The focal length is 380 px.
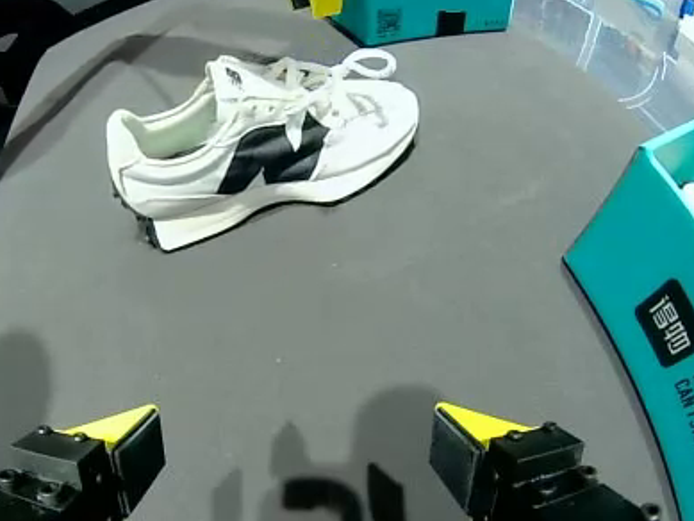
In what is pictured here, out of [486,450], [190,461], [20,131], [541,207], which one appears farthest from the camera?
[20,131]

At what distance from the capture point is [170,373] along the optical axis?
257 mm

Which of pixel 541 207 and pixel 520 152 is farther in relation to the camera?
pixel 520 152

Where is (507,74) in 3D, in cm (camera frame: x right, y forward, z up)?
(24.2, 47.2, 27.1)

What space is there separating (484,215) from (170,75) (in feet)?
1.578

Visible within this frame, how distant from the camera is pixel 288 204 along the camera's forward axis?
34.2cm

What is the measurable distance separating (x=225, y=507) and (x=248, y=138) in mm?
268

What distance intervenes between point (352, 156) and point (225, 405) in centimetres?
22.7

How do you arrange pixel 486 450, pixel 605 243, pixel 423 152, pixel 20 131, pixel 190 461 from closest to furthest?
1. pixel 486 450
2. pixel 190 461
3. pixel 605 243
4. pixel 423 152
5. pixel 20 131

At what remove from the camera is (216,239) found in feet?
1.056

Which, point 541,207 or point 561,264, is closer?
point 561,264

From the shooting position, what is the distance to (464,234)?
324 millimetres

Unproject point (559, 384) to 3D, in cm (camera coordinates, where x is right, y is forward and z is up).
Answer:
(17.0, 25.3, -9.3)

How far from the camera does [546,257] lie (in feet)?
1.022

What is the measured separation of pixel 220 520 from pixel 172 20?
0.853 meters

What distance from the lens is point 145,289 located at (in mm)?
295

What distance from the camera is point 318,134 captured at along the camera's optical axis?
30.1 cm

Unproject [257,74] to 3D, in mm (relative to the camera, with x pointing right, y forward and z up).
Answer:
(-68, 275, 152)

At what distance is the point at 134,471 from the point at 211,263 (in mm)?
246

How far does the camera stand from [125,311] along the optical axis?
0.283 m

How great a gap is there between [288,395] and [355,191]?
0.627ft

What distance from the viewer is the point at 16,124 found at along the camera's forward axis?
1.537 ft

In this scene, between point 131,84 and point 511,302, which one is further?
point 131,84
